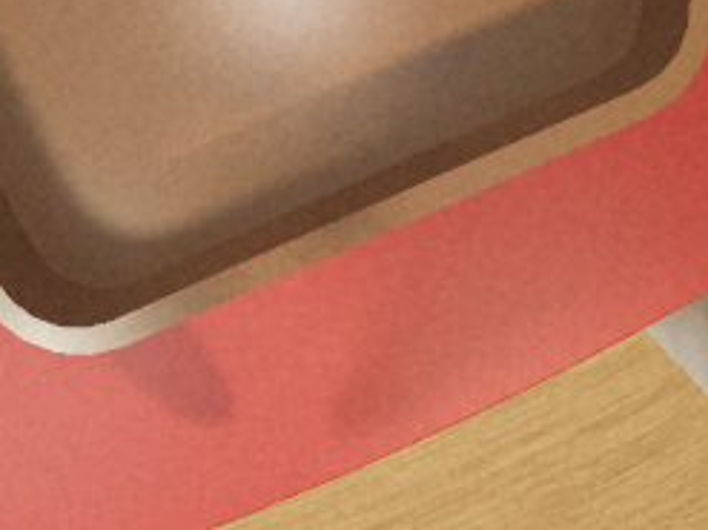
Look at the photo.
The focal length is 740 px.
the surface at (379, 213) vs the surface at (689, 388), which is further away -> The surface at (689, 388)
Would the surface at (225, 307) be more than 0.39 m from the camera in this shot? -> No
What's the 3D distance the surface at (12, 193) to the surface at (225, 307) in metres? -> 0.051 m
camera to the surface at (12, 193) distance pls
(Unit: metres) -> 0.141 m
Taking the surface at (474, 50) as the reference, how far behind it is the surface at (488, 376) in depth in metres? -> 0.027 m
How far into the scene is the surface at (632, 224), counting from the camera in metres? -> 0.155 m
